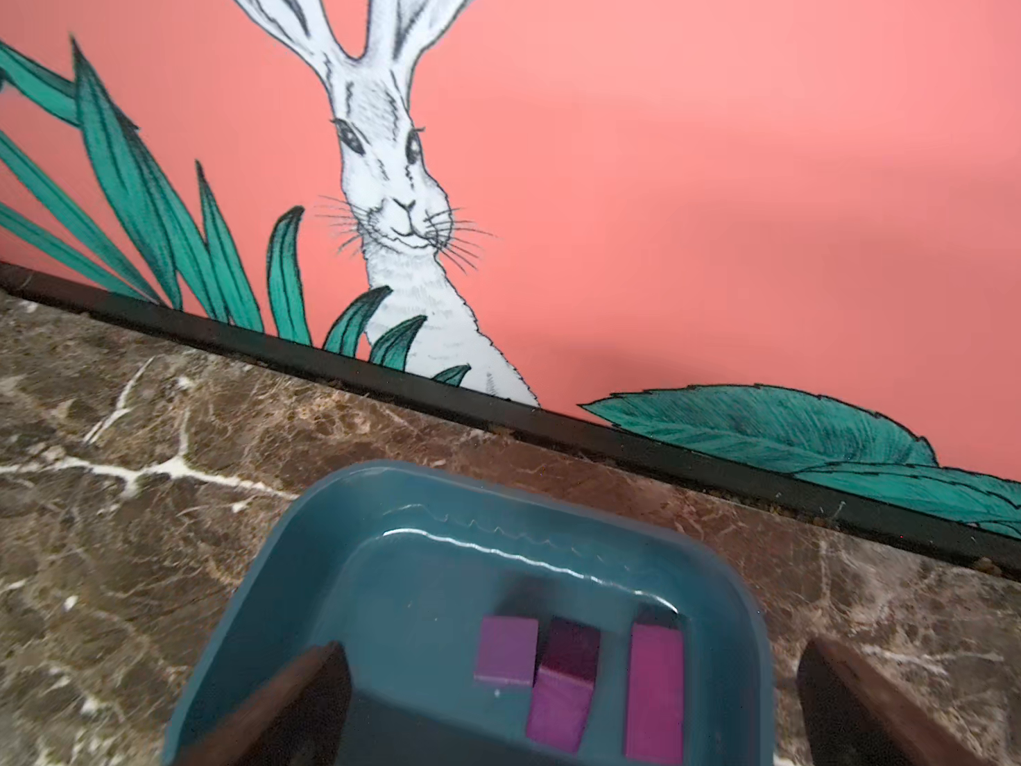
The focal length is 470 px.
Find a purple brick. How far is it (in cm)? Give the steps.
Position in the image: (652, 744)
Edge pixels: (628, 694), (683, 695)
Apparent size = √((683 − 628)² + (695 − 694)²) = 55 px
Real size ≈ 2.9 cm
Depth = focal length × real size / apparent size = 470 × 2.9 / 55 = 24.8 cm
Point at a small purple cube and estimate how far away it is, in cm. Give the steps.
Position in the image: (509, 634)
Edge pixels: (479, 648), (535, 653)
Apparent size = √((535 − 479)² + (653 − 648)²) = 56 px
Real size ≈ 2.9 cm
Depth = focal length × real size / apparent size = 470 × 2.9 / 56 = 24.3 cm
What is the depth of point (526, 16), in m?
0.18
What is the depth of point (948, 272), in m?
0.21
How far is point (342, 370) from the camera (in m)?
0.38
